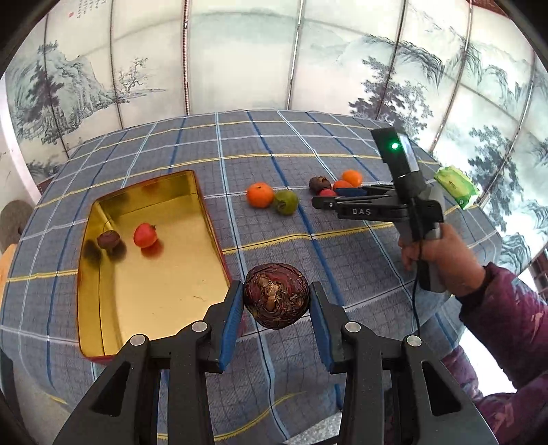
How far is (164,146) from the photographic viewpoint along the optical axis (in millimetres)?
426

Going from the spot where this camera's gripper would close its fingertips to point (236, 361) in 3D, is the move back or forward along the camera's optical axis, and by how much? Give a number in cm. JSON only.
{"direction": "forward", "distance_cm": 4.2}

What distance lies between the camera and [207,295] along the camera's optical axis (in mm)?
216

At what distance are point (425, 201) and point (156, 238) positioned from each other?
31.6cm

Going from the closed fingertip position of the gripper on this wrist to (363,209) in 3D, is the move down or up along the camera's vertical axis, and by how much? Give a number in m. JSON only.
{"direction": "up", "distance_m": 0.058}

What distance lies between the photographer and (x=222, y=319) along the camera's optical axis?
81 millimetres

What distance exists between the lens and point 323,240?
0.283 metres

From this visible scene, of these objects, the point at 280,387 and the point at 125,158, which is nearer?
the point at 280,387

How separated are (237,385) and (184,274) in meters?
0.139

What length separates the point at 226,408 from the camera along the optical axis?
140 mm

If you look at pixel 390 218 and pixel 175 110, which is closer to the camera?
pixel 390 218

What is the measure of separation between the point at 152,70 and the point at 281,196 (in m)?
0.976

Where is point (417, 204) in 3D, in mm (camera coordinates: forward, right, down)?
(178, 146, -28)

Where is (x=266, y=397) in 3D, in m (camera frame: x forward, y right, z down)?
(0.152, -0.007, 0.154)

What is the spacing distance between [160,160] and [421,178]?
0.457 m

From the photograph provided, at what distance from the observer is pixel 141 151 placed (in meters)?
0.409

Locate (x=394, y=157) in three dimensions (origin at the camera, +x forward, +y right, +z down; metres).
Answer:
(0.177, 0.120, -0.074)

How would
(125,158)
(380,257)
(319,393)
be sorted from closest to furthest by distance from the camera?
(319,393), (380,257), (125,158)

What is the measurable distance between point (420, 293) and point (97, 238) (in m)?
0.456

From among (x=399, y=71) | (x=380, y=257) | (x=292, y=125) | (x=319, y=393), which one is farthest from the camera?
(x=399, y=71)

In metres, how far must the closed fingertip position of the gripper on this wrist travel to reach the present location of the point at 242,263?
0.123

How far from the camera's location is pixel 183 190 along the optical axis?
301 mm

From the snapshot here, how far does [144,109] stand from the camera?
0.791 m

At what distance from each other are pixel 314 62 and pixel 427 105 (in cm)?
69.8

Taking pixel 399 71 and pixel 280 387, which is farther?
pixel 399 71

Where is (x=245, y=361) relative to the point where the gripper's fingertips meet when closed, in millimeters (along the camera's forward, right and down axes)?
(43, -28, 91)

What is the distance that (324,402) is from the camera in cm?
15.0
